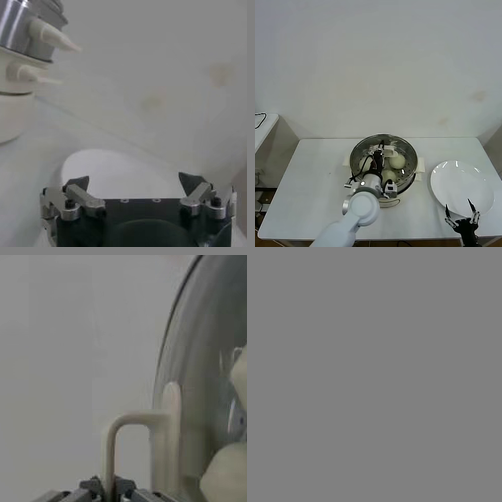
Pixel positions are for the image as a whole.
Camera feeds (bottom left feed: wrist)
Can you tell if the point at (x=113, y=378) is more than 0.77 m away from the camera? no
Can you tell if the point at (x=12, y=432) is more than 0.9 m away from the camera? no
Can you tell if the point at (x=167, y=318) is more than 0.4 m away from the camera? yes
Can you tell if the point at (x=135, y=430) is more than 1.1 m away from the camera? no
Can you tell if the point at (x=45, y=332) is more than 0.3 m away from the camera? yes
Can you tell if the point at (x=105, y=269) is more than 0.2 m away from the camera? yes
